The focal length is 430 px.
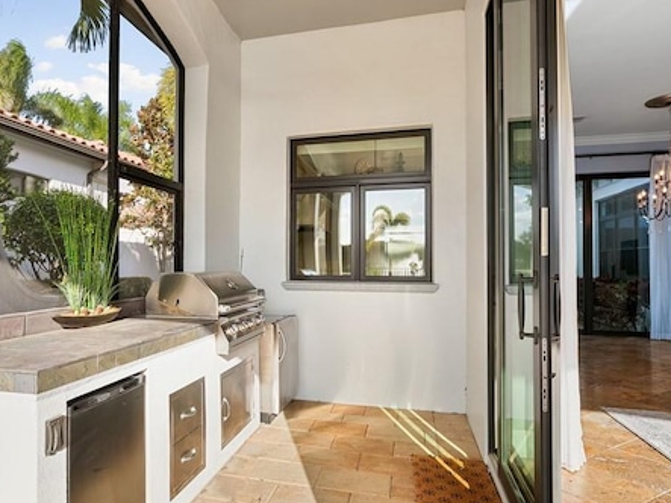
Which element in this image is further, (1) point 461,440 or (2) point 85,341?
(1) point 461,440

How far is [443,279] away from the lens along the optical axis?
3857mm

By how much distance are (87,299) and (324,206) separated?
249 cm

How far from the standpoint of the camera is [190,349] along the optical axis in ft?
7.17

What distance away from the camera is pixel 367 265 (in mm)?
4095

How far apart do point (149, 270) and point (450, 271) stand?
8.17 feet

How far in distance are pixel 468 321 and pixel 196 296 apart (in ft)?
7.33

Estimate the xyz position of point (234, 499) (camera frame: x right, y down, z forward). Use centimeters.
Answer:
(-55, 134, 222)

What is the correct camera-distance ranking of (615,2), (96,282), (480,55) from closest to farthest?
(96,282) → (480,55) → (615,2)

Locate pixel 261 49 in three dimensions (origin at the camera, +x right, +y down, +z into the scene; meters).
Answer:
(-0.75, -1.99, 4.26)

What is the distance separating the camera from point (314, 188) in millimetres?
4172

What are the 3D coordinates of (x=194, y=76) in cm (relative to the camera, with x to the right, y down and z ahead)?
(-122, -150, 362)

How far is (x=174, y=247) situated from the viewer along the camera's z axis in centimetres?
345

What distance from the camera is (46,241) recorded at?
2.07 meters

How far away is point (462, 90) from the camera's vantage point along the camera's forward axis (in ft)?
12.8

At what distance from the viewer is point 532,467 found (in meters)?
2.02

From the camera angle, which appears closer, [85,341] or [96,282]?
[85,341]

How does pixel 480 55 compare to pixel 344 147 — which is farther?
pixel 344 147

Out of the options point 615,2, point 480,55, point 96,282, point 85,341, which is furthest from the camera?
point 615,2

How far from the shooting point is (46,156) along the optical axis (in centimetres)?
211

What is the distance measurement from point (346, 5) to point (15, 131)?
9.49ft

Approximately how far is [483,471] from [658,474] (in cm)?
92

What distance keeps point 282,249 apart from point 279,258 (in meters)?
0.09
